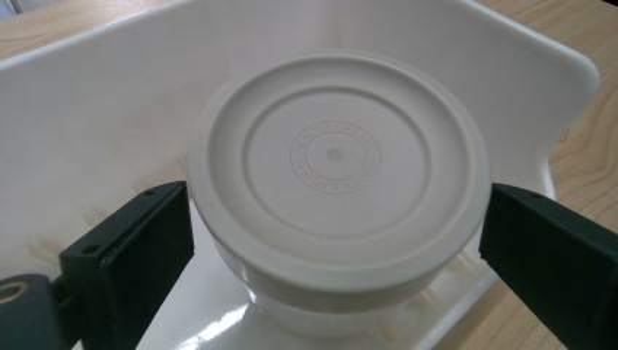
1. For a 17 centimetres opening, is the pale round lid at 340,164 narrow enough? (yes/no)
yes
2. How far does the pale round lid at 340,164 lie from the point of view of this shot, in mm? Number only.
84
